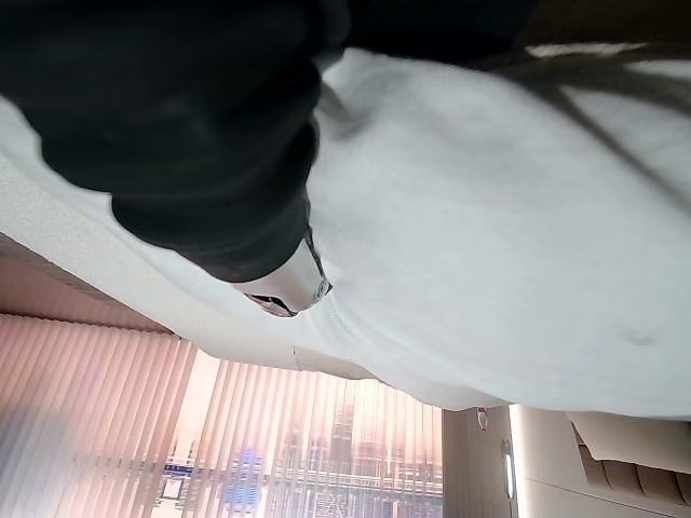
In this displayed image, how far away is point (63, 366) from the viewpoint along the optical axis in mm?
1882

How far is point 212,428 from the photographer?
192.4 cm

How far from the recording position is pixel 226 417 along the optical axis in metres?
1.954
